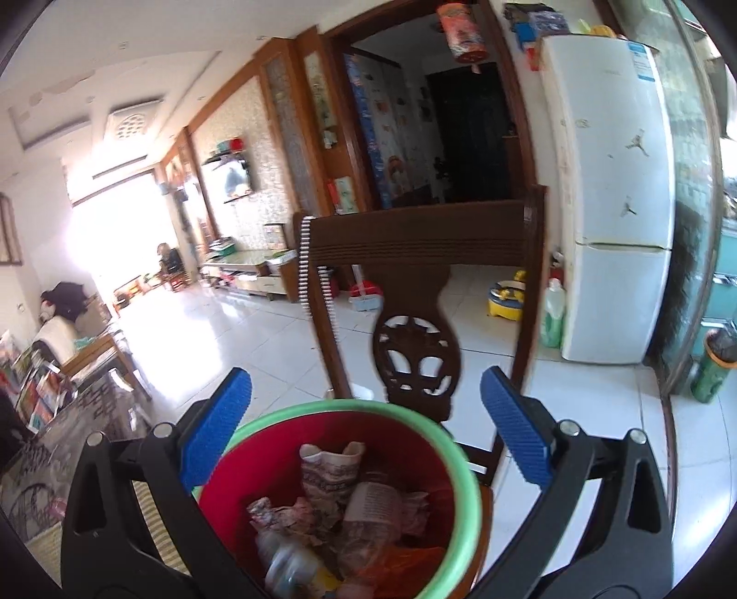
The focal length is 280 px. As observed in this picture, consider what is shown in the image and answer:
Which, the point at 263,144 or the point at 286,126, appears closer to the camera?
the point at 286,126

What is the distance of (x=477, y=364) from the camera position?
1325 millimetres

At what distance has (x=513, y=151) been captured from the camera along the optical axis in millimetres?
2117

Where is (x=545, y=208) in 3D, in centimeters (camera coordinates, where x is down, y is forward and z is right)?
(-9.1, 26.7, 20.3)

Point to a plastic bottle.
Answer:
(286,563)

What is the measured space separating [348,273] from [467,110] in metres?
2.595

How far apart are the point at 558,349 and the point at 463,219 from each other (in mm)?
1304

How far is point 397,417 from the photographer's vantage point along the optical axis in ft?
0.768

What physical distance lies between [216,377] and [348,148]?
1904 millimetres

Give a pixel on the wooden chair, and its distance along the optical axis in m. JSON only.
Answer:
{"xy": [416, 294], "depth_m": 0.418}

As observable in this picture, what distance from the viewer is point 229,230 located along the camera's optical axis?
340.2cm

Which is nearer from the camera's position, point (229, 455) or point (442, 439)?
point (442, 439)

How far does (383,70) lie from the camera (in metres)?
2.133

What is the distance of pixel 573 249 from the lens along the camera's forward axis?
3.225ft

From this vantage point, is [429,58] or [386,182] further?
[429,58]

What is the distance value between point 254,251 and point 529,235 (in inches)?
128.64

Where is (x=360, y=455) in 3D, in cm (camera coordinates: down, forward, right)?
(17.6, 26.4, -0.6)

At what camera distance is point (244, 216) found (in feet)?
10.074

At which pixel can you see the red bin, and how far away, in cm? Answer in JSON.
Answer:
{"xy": [341, 466], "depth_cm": 25.0}

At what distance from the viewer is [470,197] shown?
11.228 ft
